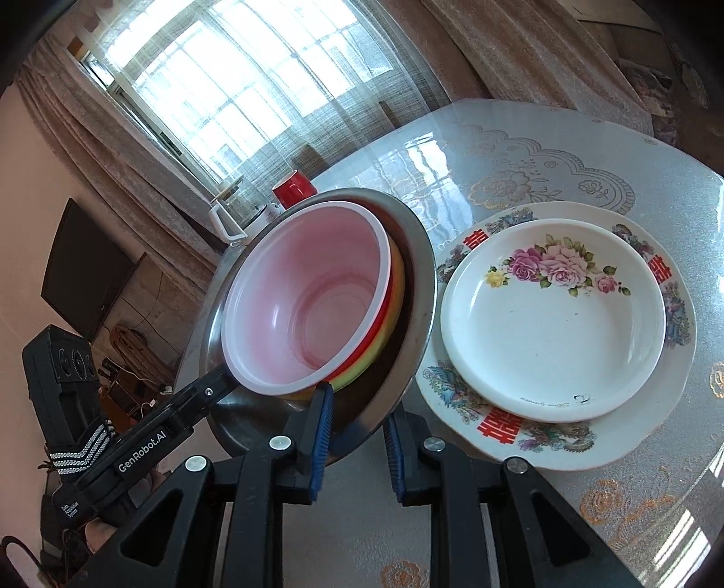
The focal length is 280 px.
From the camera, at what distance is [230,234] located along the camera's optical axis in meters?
0.628

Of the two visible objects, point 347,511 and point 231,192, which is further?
point 231,192

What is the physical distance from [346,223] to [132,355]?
81.04 inches

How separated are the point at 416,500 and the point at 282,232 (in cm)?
16.6

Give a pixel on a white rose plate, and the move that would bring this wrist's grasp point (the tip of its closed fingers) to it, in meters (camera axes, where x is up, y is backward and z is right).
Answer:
(552, 325), offset (0.030, -0.017, 0.125)

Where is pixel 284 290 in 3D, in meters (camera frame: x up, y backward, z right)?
(0.018, -0.186, -0.049)

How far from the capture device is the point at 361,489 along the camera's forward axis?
0.168m

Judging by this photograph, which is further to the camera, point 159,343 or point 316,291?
point 159,343

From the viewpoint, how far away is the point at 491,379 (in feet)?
0.457

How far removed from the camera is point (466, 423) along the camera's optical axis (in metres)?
0.126

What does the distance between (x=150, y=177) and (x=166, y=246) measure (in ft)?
1.159

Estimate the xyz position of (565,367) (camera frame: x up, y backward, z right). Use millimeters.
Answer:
(-30, -126, 122)

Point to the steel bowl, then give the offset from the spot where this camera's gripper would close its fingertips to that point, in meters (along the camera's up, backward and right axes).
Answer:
[411,279], offset (0.053, 0.006, 0.024)

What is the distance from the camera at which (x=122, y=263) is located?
1.113 metres

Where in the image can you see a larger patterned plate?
(656,407)

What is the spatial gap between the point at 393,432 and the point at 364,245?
4.20 inches

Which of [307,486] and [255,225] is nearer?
[307,486]

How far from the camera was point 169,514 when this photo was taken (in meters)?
0.047

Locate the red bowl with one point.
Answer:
(312, 294)

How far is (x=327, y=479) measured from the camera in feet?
0.610

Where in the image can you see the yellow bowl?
(384,334)

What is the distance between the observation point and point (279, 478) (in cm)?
6.7
